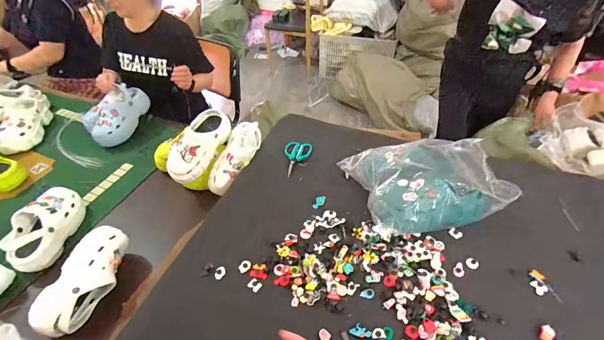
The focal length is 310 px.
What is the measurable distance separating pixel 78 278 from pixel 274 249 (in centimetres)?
44.1

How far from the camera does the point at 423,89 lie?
2176 mm

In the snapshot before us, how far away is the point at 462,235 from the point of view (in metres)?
0.77

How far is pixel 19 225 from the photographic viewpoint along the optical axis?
80.7cm

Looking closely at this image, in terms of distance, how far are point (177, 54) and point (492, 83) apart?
126.7cm

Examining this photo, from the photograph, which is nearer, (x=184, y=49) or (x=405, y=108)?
(x=184, y=49)

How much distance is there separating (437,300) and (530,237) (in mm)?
322

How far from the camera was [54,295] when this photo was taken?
67.5 centimetres

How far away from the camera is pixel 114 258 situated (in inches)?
29.98

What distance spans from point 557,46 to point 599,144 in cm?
37.5

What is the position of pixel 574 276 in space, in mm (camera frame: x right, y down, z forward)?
(603, 235, 692)

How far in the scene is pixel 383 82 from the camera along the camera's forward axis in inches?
90.10

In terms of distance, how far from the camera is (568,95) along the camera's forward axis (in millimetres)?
2038

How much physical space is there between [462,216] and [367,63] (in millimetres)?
1807

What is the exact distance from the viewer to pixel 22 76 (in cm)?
138.2

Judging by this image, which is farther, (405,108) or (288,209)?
(405,108)

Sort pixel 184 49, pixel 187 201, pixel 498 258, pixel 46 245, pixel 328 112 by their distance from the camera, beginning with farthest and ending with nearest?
pixel 328 112 > pixel 184 49 > pixel 187 201 > pixel 46 245 > pixel 498 258

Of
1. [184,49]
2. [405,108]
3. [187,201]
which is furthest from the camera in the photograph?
[405,108]

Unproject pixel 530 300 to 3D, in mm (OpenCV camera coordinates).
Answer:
(475, 271, 652)

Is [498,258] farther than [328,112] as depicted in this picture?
No

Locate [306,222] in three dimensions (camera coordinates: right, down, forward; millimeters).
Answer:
(11, 133, 799)

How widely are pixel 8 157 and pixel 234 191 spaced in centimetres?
82.0

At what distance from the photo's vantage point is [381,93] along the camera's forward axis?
225.4 cm
